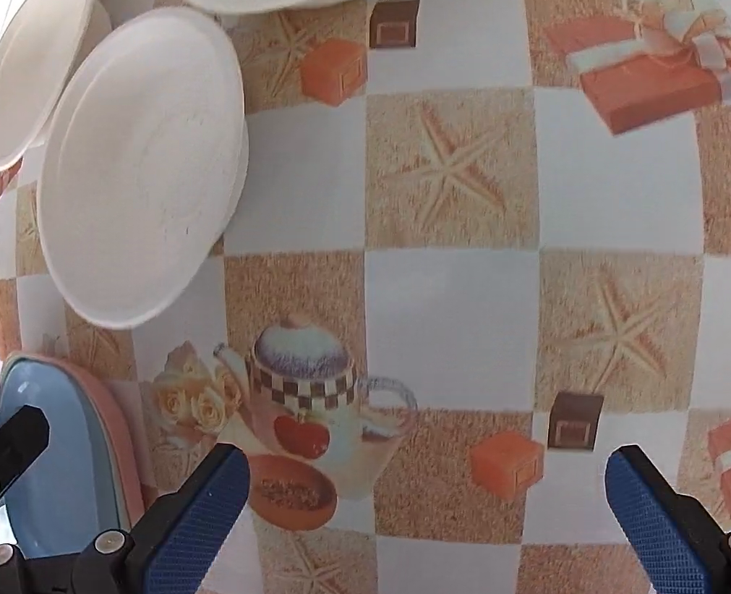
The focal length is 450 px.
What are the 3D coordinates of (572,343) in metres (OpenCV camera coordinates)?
(0.080, 0.018, 0.162)

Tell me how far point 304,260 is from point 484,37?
125 mm

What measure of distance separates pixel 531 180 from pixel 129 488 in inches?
10.54

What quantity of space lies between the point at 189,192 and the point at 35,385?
0.19 meters

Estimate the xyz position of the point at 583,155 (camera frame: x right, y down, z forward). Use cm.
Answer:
(8.4, -5.7, 15.6)

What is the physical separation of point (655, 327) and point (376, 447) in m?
0.13

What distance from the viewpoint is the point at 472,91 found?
169 millimetres

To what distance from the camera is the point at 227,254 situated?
210mm

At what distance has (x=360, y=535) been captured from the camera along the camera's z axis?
19.8cm

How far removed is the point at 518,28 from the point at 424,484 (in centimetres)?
20.3

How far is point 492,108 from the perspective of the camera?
0.17m

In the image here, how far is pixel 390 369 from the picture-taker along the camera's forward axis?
18.9cm

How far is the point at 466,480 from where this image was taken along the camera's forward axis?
181 mm

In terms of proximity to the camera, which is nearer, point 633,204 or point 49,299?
point 633,204

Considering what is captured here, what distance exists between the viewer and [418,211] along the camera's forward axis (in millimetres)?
181

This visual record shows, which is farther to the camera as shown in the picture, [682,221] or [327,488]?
[327,488]

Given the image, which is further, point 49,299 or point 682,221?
point 49,299

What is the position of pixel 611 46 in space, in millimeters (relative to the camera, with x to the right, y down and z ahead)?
(98, -107, 146)

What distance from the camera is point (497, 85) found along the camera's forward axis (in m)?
0.17

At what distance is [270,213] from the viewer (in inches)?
7.91

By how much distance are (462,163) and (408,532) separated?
0.17 meters
